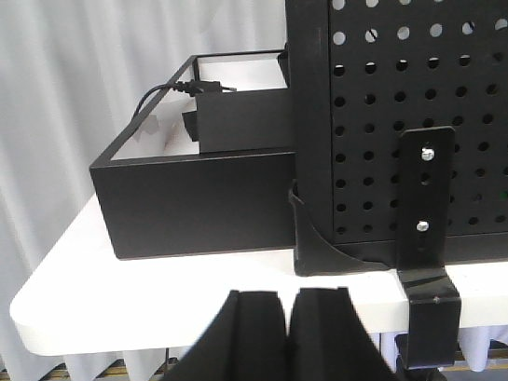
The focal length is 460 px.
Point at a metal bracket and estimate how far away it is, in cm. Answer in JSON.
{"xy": [427, 346], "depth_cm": 27.8}
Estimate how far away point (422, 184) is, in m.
0.265
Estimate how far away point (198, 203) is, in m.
0.309
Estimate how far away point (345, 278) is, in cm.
29.4
